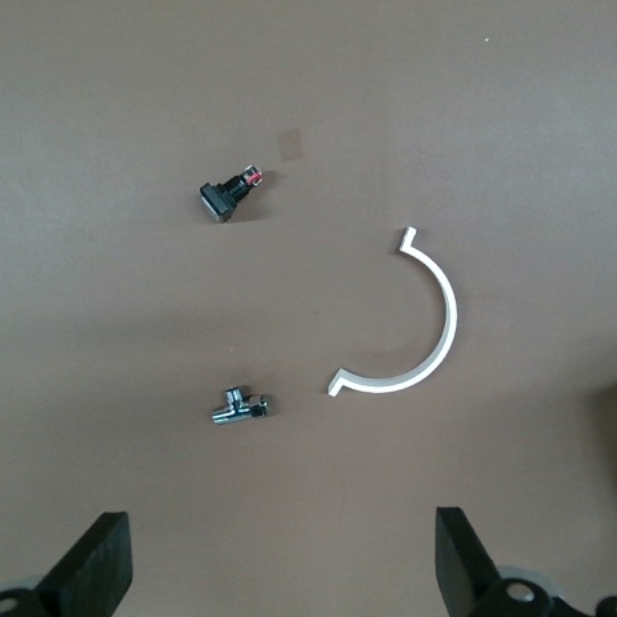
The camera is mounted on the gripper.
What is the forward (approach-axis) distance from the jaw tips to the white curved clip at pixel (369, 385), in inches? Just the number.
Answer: 15.3
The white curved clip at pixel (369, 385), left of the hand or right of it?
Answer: right
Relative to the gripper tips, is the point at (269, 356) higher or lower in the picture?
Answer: higher
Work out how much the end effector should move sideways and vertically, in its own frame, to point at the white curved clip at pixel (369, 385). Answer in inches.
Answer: right: 2.5, then down: 1.4
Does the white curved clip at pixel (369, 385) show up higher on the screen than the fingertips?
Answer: yes
